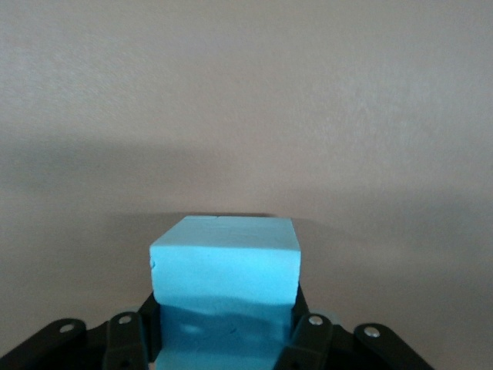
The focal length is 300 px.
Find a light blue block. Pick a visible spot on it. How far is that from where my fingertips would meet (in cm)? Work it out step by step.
Where the fingertips would meet: pixel (230, 301), depth ≈ 16.4 cm
Light blue block: pixel (225, 271), depth ≈ 11.4 cm
Ahead = object depth − fingertip depth = 11.4 − 16.4 = -5.0 cm
Right of the fingertips ≈ 0.1 cm
Down from the fingertips ≈ -3.0 cm
Total distance = √(ahead² + right² + down²) = √((-5.0)² + 0.1² + (-3.0)²) = 5.8 cm
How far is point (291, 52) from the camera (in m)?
0.172
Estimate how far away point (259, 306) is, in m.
0.116
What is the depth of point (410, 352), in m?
0.096
